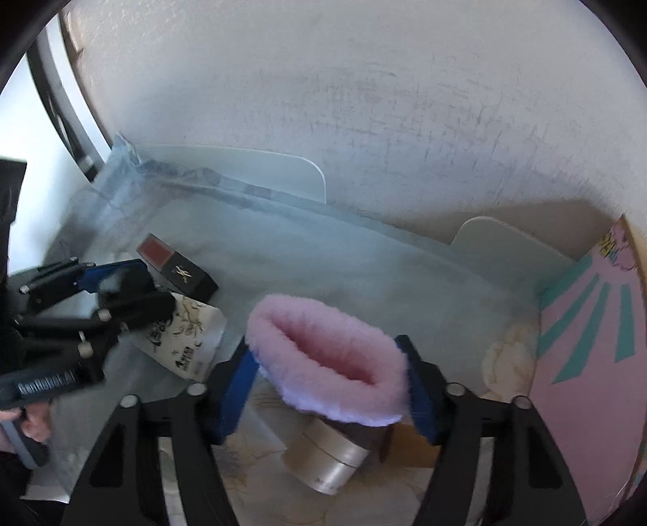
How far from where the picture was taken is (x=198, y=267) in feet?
0.484

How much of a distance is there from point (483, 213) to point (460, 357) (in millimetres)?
90

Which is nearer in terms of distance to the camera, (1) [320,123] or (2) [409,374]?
(2) [409,374]

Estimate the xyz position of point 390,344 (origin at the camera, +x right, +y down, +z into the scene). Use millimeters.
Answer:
(29, 31, 101)

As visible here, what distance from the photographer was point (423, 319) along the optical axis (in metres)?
0.133

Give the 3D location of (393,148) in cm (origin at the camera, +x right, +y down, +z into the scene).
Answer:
(3.9, -6.9, 12.1)

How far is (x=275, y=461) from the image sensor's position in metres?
0.099

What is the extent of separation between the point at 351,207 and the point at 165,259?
5.48 inches

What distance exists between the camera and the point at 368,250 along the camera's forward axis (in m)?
0.153

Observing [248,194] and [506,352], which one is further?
[248,194]

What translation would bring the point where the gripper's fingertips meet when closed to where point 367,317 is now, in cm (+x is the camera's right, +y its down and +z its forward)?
(2.4, -1.2, 0.4)

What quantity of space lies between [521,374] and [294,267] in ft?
0.542

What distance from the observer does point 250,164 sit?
162mm

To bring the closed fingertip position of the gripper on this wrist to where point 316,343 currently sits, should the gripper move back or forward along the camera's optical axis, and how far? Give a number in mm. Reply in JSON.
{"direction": "back", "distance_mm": 24}

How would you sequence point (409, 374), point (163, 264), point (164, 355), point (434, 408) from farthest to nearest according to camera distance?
point (163, 264) → point (164, 355) → point (409, 374) → point (434, 408)

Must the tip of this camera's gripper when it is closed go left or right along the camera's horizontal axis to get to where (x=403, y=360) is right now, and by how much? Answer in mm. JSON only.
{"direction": "right", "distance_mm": 33}

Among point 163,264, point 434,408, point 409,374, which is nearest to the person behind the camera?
point 434,408

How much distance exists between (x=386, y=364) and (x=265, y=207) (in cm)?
13.7

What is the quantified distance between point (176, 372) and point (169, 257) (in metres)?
0.083

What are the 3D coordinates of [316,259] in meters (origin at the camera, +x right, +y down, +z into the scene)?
(-0.004, -0.008, 0.152)

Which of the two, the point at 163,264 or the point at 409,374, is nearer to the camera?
the point at 409,374

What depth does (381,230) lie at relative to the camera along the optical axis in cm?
16.1

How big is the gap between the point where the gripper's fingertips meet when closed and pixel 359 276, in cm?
4.2

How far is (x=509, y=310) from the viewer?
131 mm

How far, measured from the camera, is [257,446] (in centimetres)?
10.3

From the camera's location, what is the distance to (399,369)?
0.304ft

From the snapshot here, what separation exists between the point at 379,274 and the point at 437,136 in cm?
8.7
